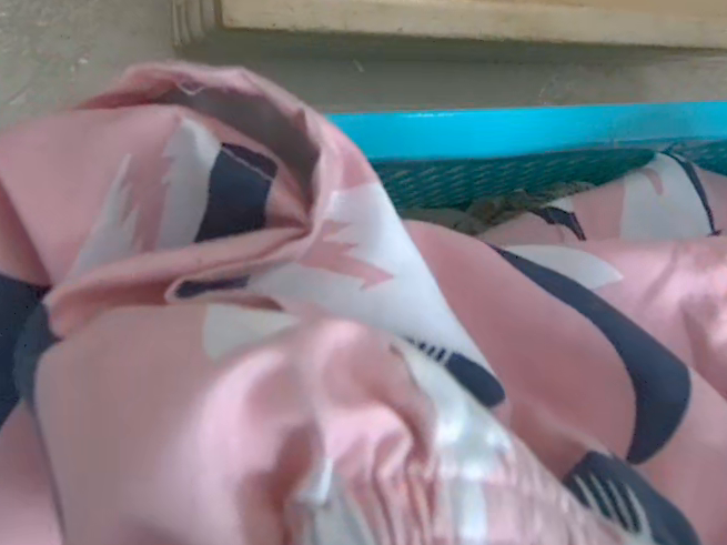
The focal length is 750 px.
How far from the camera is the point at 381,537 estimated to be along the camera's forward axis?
0.273 feet

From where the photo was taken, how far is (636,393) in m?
0.18

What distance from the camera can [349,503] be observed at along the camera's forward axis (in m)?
0.08

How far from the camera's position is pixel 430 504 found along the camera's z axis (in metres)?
0.09

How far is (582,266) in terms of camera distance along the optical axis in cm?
20.9

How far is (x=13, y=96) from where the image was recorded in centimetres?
23.9

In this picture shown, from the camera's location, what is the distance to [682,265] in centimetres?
21.6

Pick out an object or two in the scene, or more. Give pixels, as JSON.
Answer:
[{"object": "pink shorts", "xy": [456, 401]}]
